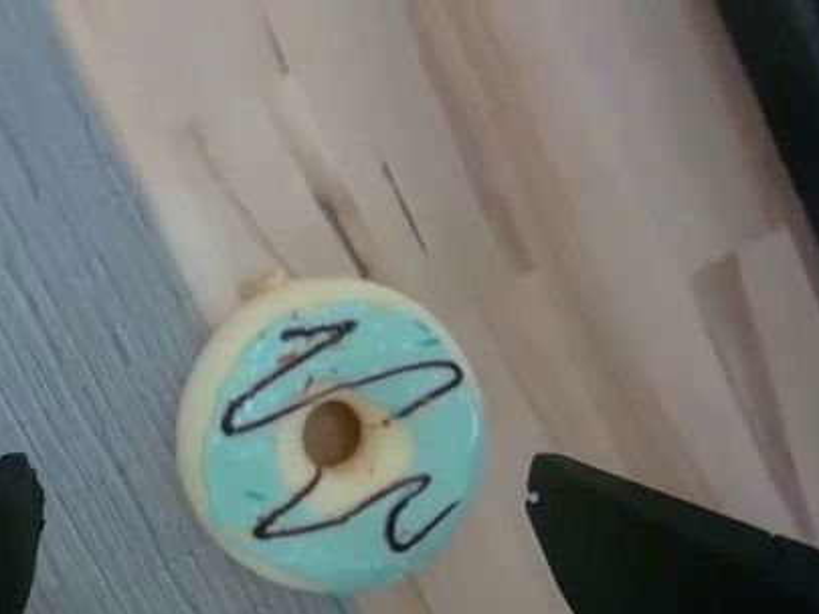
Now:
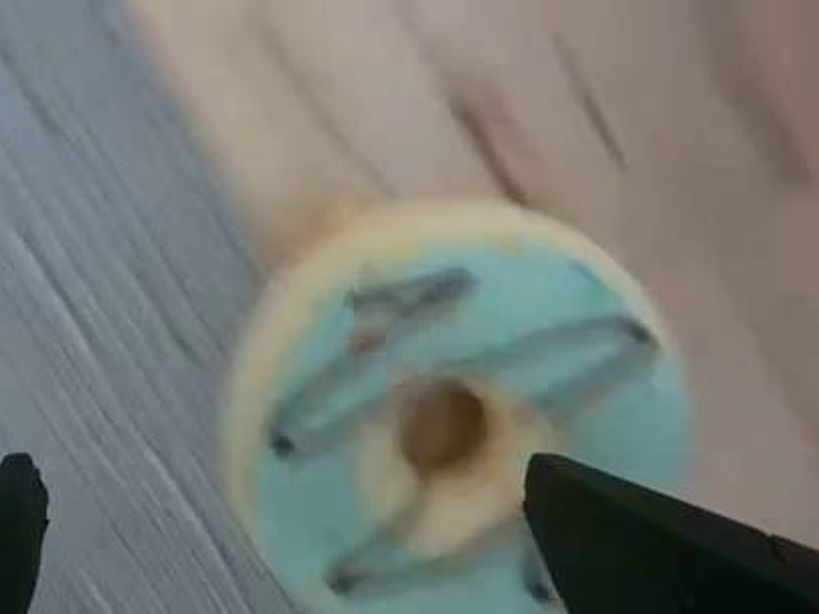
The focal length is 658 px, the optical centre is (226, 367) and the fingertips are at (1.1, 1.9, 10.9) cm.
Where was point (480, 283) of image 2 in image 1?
[360, 330]
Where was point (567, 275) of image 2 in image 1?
[411, 327]
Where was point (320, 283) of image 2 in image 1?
[260, 324]
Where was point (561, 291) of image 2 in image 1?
[409, 339]
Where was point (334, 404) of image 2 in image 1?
[266, 406]
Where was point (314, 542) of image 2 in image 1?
[246, 505]
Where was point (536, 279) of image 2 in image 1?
[394, 329]
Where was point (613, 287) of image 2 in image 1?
[440, 338]
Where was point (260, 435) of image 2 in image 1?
[216, 422]
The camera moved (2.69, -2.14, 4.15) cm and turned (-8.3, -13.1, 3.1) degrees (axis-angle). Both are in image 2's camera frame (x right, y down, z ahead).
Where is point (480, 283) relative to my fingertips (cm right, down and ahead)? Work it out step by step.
Same point in image 1: (360, 330)
Lens distortion: small
With the camera's turn undone = (360, 330) rotated by (8.3, 13.1, -3.1) degrees = (527, 213)
Parallax in y = 213 − 283 = -70 px
Pixels from centre = 213 − 367 = -154 px
Depth = (focal length × move down − pixels from centre × move ahead) ÷ parallax = (658 × (-2.14) − (-154) × 4.15) ÷ (-70) = (-1408.12 − (-639.1)) ÷ (-70) = -769.02 ÷ (-70) = 11.0 cm
Right of the camera = (x − centre x) × depth ÷ focal length = (480 − 226) × 11.0 ÷ 658 = 4.2 cm
Down from the camera = (y − centre y) × depth ÷ focal length = (283 − 367) × 11.0 ÷ 658 = -1.4 cm
From the fingertips = (right, down, depth) − fingertips = (4.2, -1.4, 11.0) − (1.1, 1.9, 10.9) = (3.1, -3.3, 0.1) cm
If I closed now, would that point be between the fingertips? no
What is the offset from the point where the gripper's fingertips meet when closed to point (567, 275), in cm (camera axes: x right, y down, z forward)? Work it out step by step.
Same point in image 1: (411, 327)
Lens distortion: small
With the camera's turn undone = (411, 327) rotated by (8.3, 13.1, -3.1) degrees = (589, 205)
Parallax in y = 205 − 275 = -70 px
Pixels from centre = 205 − 367 = -162 px
Depth = (focal length × move down − pixels from centre × move ahead) ÷ parallax = (658 × (-2.14) − (-162) × 4.15) ÷ (-70) = (-1408.12 − (-672.3)) ÷ (-70) = -735.82 ÷ (-70) = 10.5 cm
Right of the camera = (x − centre x) × depth ÷ focal length = (567 − 226) × 10.5 ÷ 658 = 5.4 cm
Down from the camera = (y − centre y) × depth ÷ focal length = (275 − 367) × 10.5 ÷ 658 = -1.5 cm
From the fingertips = (right, down, depth) − fingertips = (5.4, -1.5, 10.5) − (1.1, 1.9, 10.9) = (4.3, -3.4, -0.4) cm
If I closed now, would that point be between the fingertips? no
